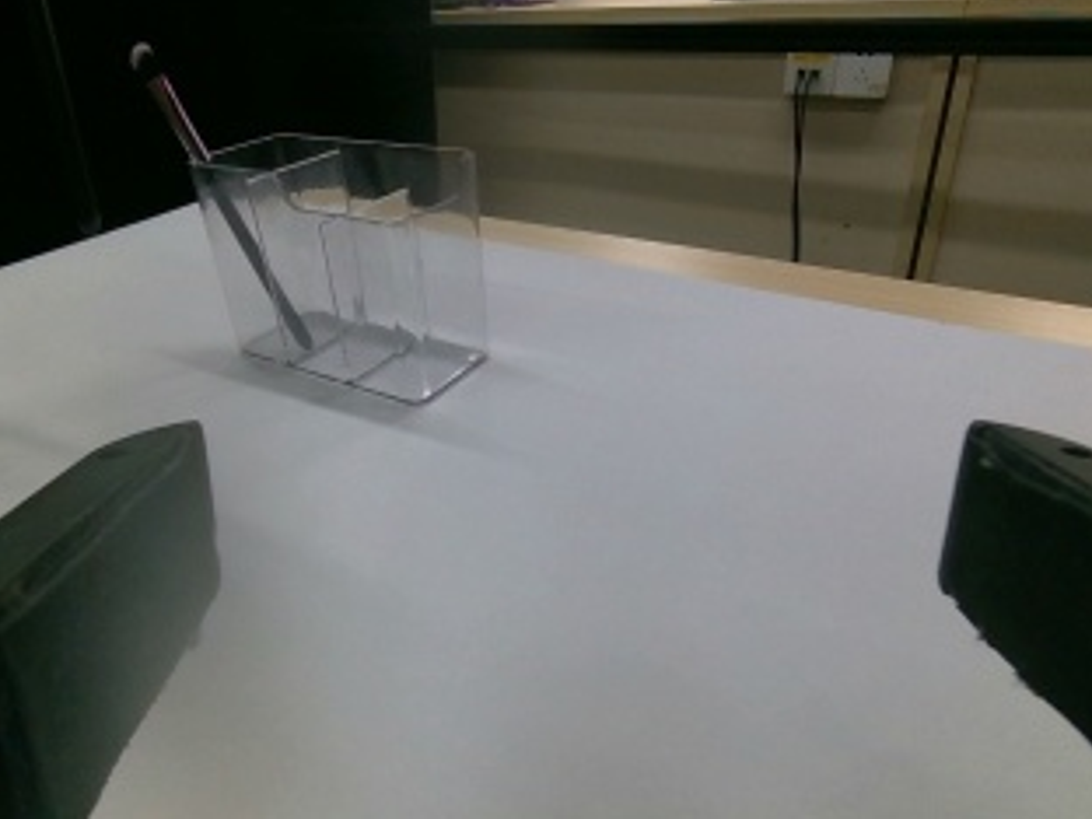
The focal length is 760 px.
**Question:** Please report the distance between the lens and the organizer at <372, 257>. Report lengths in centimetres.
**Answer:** 31.2 cm from the camera.

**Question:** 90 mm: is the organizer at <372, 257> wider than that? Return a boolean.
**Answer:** True

